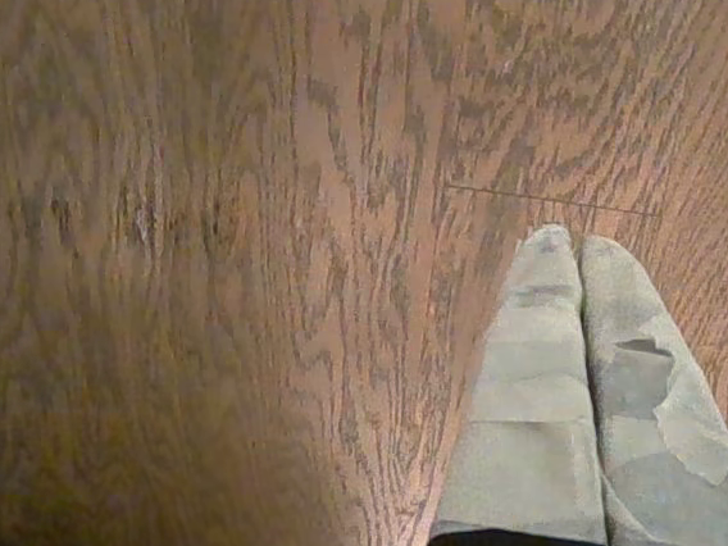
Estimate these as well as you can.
### Work out how far point column 385, row 87 is from the camera's viewpoint. Give it in centimetres. Number only.
49.3

### Work out how far point column 313, row 282 is from the camera's viewpoint. Give it in centimetres. Number only.
52.6

### Work out how far point column 397, row 191 is from the camera's viewpoint. Give it in centimetres. Number only.
50.5

